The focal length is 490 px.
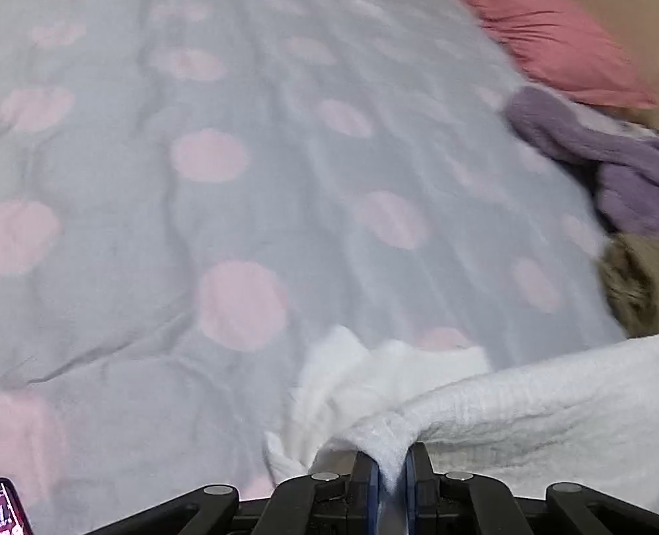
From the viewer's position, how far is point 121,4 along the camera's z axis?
0.514m

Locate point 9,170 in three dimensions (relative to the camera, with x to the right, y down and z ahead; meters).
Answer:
(-0.250, -0.083, 0.321)

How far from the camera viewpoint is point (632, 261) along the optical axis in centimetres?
54.4

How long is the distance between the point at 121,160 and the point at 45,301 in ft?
0.456

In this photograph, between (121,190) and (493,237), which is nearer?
(121,190)

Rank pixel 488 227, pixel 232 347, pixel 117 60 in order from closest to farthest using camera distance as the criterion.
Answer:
pixel 232 347 < pixel 117 60 < pixel 488 227

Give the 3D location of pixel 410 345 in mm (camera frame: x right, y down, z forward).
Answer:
(62, 60, 373)

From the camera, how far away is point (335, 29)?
672 mm

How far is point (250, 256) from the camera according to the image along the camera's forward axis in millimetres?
364

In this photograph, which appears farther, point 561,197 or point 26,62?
point 561,197

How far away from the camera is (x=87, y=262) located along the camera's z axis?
307 mm

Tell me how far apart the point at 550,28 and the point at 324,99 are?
781 millimetres

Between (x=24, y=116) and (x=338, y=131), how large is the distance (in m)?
0.313

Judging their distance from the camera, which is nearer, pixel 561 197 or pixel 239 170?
pixel 239 170

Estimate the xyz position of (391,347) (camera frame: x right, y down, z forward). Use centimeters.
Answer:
(4.6, 5.9, 36.3)

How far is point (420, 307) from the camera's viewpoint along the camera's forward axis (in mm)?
402

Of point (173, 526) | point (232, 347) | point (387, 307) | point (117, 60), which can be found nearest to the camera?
point (173, 526)

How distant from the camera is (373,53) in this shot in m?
0.667

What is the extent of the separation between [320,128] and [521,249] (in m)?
0.255

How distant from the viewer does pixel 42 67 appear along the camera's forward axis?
1.312 feet

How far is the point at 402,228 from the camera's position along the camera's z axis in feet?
1.488

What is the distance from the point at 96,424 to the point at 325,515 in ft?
0.712

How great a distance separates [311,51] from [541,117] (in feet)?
1.186
